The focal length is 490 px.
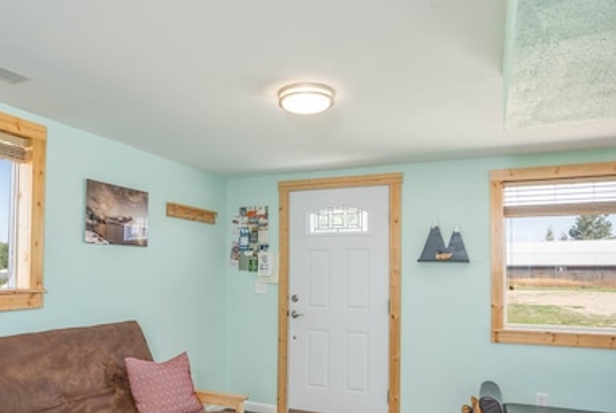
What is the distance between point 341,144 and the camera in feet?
12.1

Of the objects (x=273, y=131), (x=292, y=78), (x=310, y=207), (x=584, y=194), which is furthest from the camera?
(x=310, y=207)

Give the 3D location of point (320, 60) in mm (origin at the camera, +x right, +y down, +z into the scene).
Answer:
(45, -638, 2248)

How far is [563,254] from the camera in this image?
13.0 ft

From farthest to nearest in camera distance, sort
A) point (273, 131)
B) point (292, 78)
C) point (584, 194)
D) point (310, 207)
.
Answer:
1. point (310, 207)
2. point (584, 194)
3. point (273, 131)
4. point (292, 78)

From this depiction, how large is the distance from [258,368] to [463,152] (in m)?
2.69

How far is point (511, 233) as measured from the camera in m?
4.11

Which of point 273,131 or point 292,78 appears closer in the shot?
point 292,78

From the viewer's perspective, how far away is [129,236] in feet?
11.6

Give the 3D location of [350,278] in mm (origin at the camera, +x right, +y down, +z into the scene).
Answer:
(380, 667, 4450)

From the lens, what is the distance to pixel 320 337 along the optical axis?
4468 mm

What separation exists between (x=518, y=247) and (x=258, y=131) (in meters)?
2.33

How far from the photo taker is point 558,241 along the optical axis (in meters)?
4.00

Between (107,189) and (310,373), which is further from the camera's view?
(310,373)

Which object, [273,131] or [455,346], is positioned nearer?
[273,131]

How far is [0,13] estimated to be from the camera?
1.77m

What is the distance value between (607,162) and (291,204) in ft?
8.38

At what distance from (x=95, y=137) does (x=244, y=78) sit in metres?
1.47

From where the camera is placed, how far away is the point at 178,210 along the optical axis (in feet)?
13.4

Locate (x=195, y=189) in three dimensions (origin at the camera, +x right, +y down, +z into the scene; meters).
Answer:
(-1.04, -0.15, 4.43)

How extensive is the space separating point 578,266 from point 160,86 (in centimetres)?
335

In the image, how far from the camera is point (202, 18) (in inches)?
72.8

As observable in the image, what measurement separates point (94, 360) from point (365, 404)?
2501 mm
